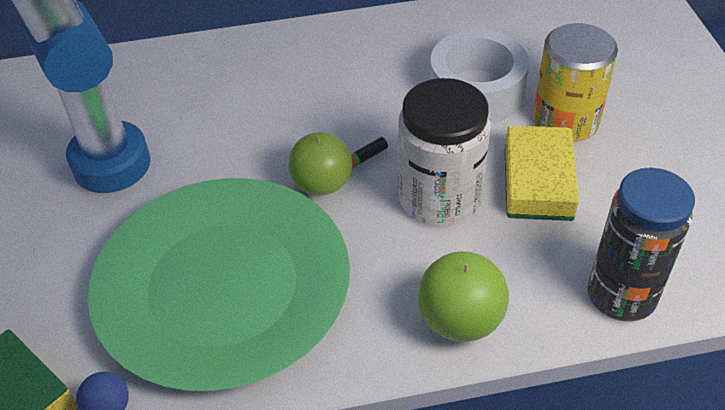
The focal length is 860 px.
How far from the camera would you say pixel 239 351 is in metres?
0.770

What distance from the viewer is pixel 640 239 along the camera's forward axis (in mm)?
696

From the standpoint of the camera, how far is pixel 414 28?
107.7cm

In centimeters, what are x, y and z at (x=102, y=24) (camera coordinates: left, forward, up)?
(78.7, 260.2, 54.7)

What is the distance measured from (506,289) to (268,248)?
242 millimetres

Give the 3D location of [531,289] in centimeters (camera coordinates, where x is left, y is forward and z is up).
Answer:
(-16.0, 81.5, -8.0)

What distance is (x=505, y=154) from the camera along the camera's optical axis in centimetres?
91.9

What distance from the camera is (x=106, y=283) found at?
32.09 inches

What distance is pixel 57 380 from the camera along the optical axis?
723 millimetres

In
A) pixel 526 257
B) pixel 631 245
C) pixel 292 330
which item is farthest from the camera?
pixel 526 257

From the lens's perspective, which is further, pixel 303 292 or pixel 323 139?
pixel 323 139

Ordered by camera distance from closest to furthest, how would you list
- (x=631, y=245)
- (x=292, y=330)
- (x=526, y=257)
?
(x=631, y=245) < (x=292, y=330) < (x=526, y=257)

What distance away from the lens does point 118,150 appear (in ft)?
2.935

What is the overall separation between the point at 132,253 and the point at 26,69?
0.347 meters

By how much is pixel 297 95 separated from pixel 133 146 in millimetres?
203

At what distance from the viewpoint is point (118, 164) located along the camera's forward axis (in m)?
0.889

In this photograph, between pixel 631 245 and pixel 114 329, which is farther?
pixel 114 329

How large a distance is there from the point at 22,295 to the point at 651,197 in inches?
22.93

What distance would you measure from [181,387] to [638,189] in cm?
41.7

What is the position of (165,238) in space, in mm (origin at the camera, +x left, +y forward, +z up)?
(197, 858, -34)

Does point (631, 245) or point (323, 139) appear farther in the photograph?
point (323, 139)

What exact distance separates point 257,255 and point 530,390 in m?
1.071

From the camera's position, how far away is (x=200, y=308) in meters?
0.806
